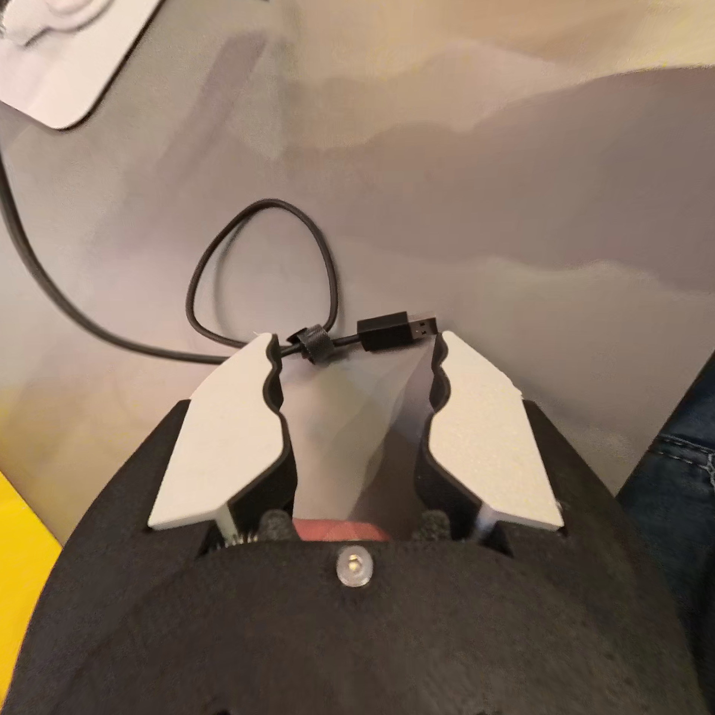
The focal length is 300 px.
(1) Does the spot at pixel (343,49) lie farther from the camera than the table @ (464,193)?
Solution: Yes
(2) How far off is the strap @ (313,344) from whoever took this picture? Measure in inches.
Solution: 5.7in
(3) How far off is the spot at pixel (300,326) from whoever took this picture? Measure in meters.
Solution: 0.166m
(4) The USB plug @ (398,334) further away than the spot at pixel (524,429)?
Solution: Yes
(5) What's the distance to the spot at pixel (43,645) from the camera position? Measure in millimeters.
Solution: 44mm
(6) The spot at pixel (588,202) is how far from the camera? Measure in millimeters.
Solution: 142mm
